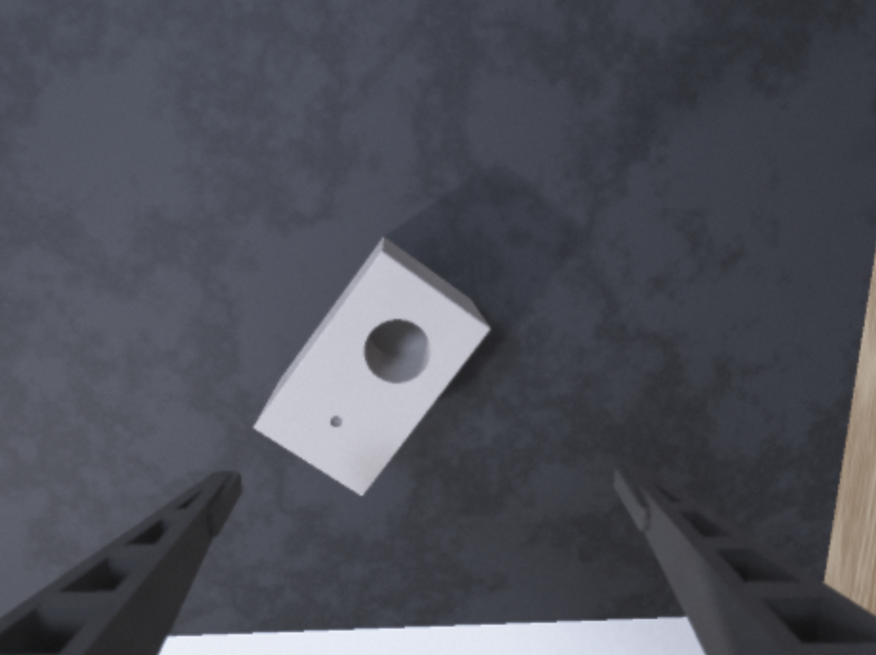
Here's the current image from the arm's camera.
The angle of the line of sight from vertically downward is 16°.
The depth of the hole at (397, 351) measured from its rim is 3.5 centimetres.
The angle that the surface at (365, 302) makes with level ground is 0°.
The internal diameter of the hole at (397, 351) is 2.4 centimetres.
